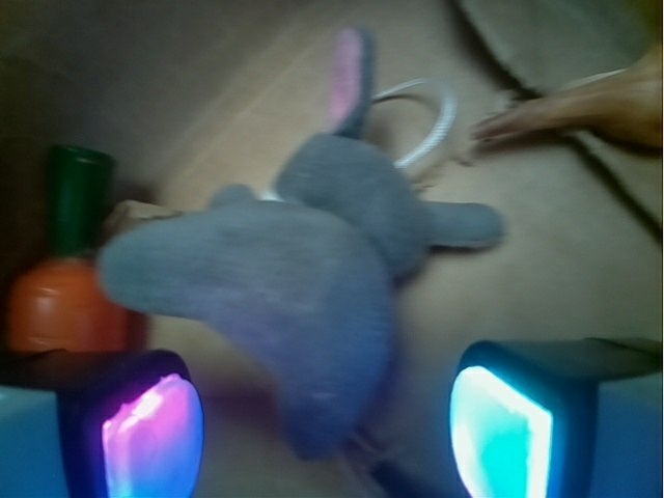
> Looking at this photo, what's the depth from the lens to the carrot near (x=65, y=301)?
86 mm
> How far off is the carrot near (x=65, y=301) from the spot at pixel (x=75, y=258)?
13 mm
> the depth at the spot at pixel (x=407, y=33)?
113 mm
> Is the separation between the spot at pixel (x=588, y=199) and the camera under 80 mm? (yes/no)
No
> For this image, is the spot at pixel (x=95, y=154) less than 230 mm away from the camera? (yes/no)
Yes
